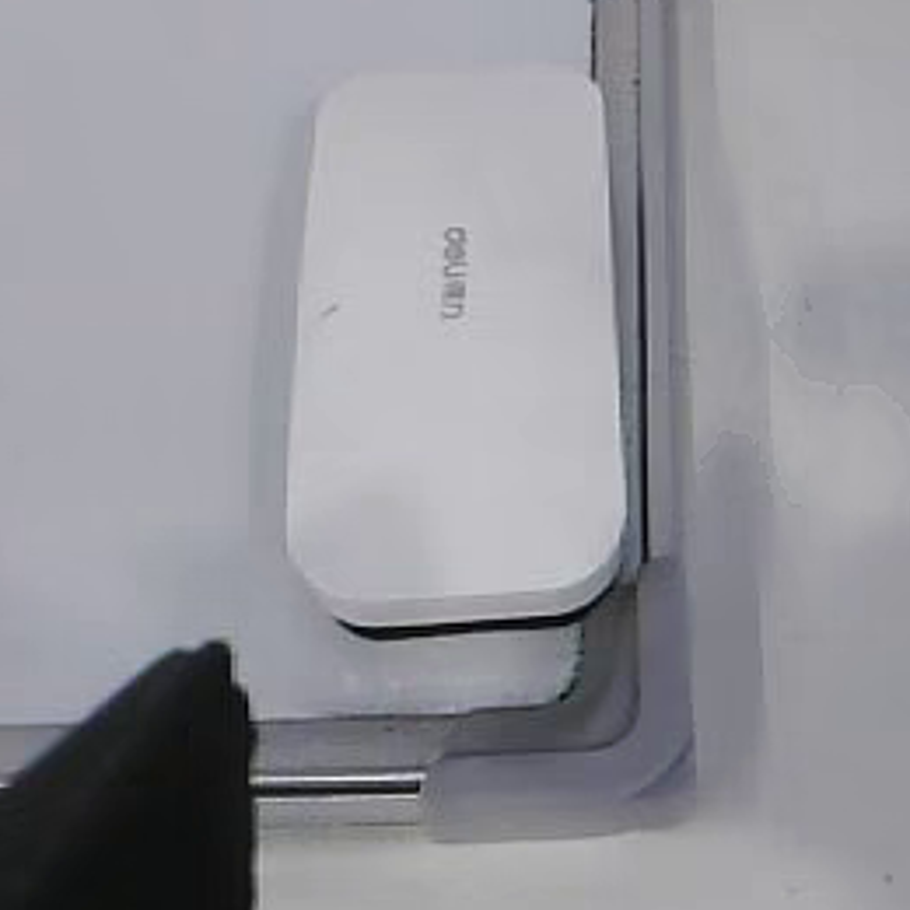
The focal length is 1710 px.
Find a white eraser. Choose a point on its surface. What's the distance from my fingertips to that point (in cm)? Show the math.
Where the fingertips would meet: pixel (688, 747), depth ~ 12.1 cm
White eraser: pixel (460, 467), depth ~ 31.3 cm
Ahead = object depth - fingertip depth = 31.3 - 12.1 = 19.2 cm
Right of the fingertips ~ -4.4 cm
Down from the fingertips ~ -1.1 cm
Total distance = sqrt(ahead**2 + right**2 + down**2) = sqrt(19.2**2 + (-4.4)**2 + (-1.1)**2) = 19.7 cm
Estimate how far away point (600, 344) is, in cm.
32.9
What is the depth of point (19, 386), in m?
0.353
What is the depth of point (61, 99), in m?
0.400
